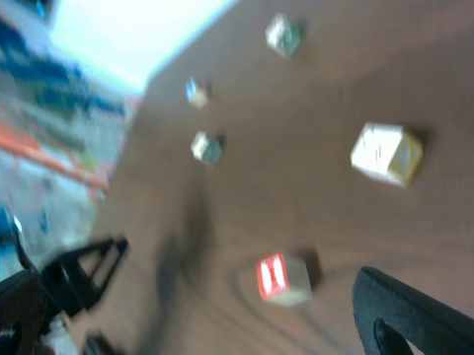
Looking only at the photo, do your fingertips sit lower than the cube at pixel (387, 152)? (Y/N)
Y.
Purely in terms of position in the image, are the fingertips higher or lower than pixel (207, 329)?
Higher.
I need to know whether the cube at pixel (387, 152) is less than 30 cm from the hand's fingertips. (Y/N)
Y.
